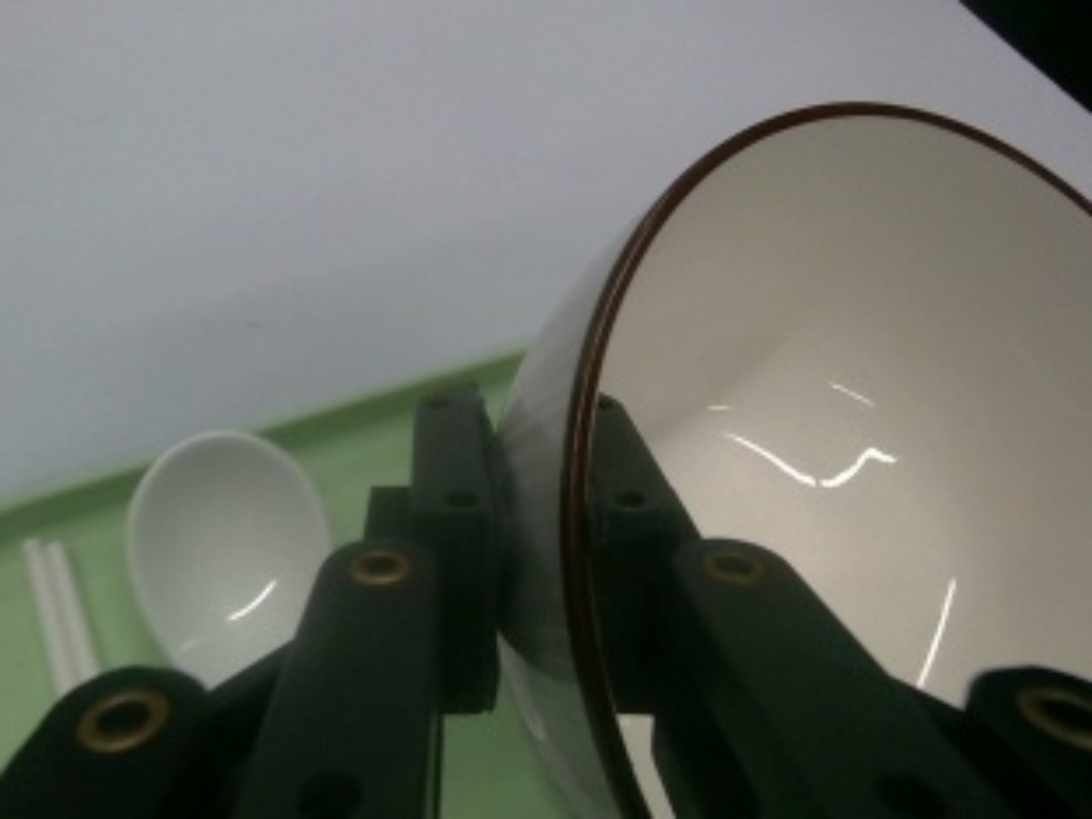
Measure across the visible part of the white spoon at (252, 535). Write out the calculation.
True size: about 4.5 cm
Opposite edges: (137, 593), (321, 501)
Size in the image = sqrt((321 - 137)^2 + (593 - 501)^2) = 206 px
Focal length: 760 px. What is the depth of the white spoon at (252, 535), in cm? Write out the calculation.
Depth = focal length * true size / size in the image = 760 * 4.5 / 206 = 16.6 cm
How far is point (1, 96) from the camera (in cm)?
24.0
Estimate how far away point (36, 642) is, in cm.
16.0
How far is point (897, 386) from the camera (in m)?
0.13
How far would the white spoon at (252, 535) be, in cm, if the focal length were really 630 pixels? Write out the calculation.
Depth = focal length * true size / size in the image = 630 * 4.5 / 206 = 13.8 cm
